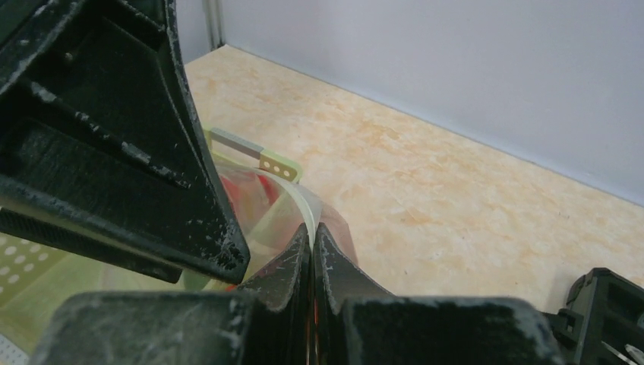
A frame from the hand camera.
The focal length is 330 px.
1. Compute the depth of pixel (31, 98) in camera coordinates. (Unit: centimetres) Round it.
8
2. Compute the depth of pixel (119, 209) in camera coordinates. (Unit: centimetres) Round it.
9
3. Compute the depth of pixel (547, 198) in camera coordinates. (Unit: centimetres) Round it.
54
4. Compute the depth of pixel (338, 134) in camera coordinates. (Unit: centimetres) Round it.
59
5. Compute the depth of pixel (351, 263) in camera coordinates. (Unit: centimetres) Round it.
10
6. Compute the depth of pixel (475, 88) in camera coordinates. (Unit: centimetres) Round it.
59
